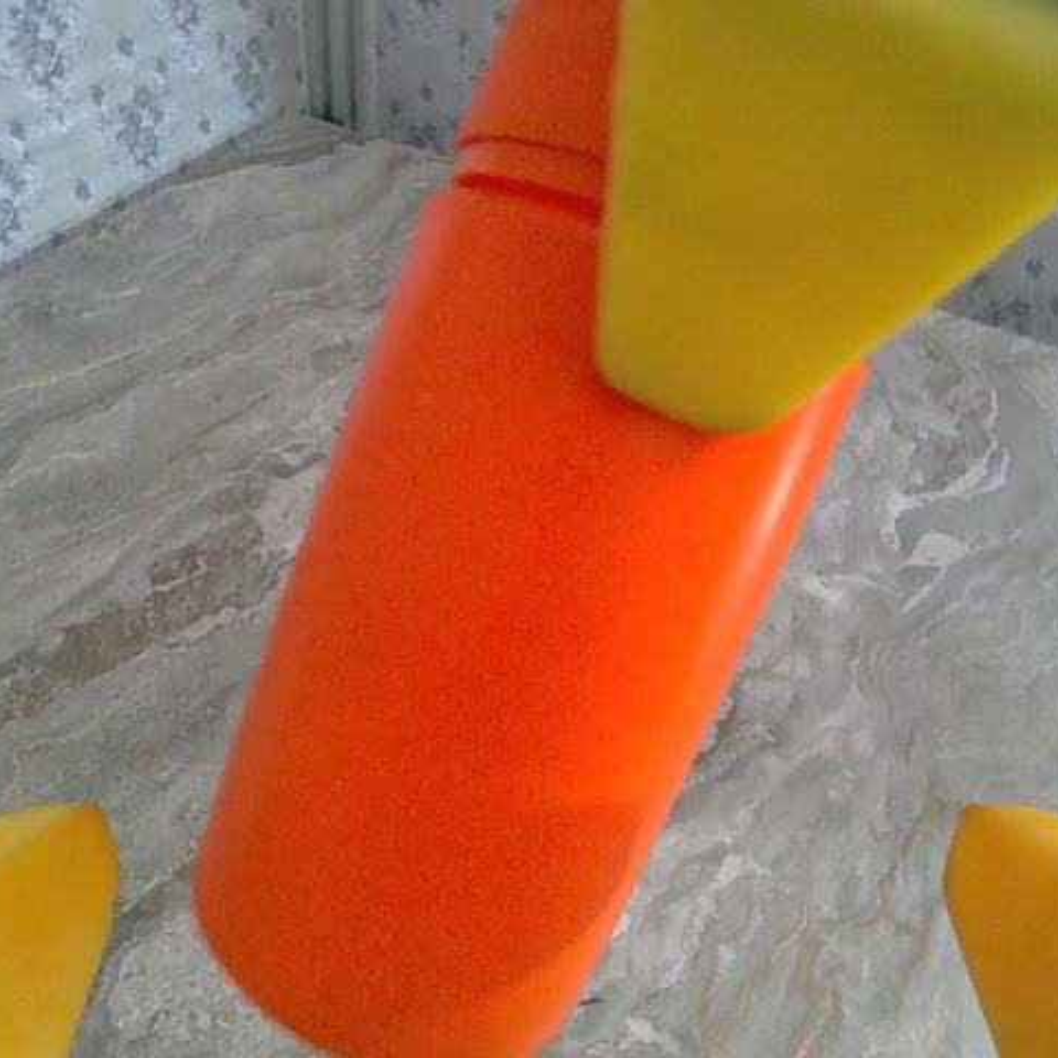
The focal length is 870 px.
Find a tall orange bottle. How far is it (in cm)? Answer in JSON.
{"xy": [538, 567], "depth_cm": 8.1}
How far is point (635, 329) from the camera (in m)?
0.071
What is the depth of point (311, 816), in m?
0.089
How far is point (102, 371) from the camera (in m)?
0.423
